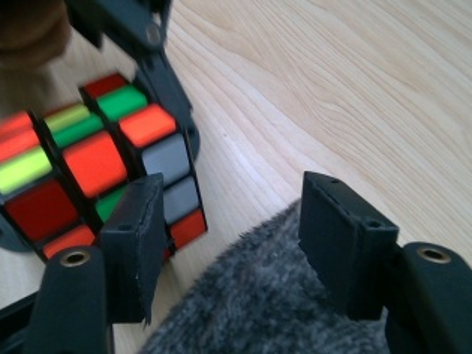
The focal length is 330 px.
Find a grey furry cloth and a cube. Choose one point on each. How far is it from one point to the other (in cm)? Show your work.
Grey furry cloth: at (262, 309), depth ≈ 12.2 cm
Cube: at (90, 167), depth ≈ 10.0 cm
Gap in the image plane ≈ 7.8 cm
Depth gap = 12.2 − 10.0 = 2.2 cm
Distance = √(gap in the image plane² + depth gap²) = √(7.8² + 2.2²) = 8.1 cm
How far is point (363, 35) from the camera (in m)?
0.279
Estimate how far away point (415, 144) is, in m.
0.216
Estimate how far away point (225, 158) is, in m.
0.196
